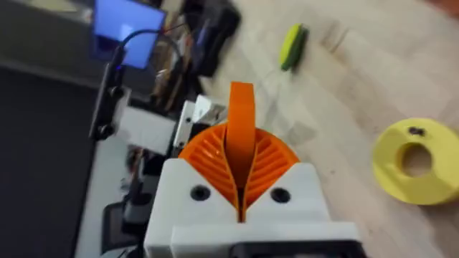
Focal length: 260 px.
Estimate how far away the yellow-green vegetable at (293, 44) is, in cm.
48.8
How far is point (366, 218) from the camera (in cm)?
31.5
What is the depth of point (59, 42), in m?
2.888
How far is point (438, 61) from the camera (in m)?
0.285
